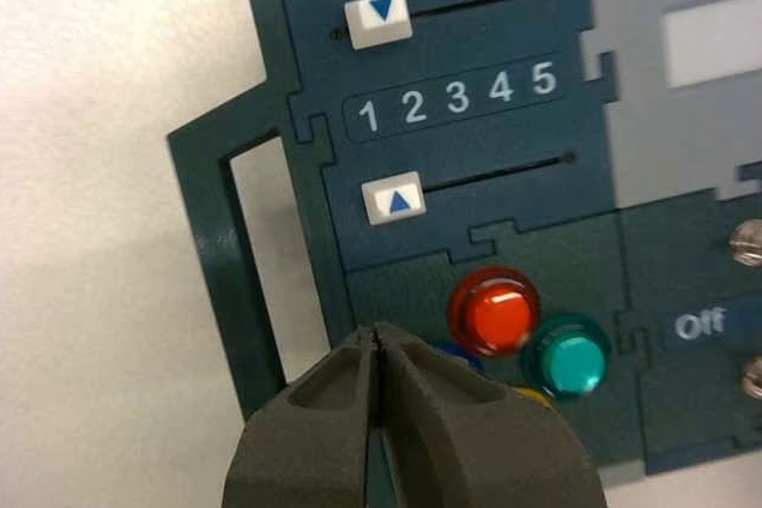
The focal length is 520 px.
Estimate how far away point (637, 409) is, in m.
0.197
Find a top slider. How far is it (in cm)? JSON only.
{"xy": [380, 20], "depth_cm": 15.4}
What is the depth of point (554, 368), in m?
0.183
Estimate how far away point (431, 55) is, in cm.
17.0
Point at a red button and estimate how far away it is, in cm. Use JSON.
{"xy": [493, 312], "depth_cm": 17.8}
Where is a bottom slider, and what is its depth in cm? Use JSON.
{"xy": [393, 198], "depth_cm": 16.9}
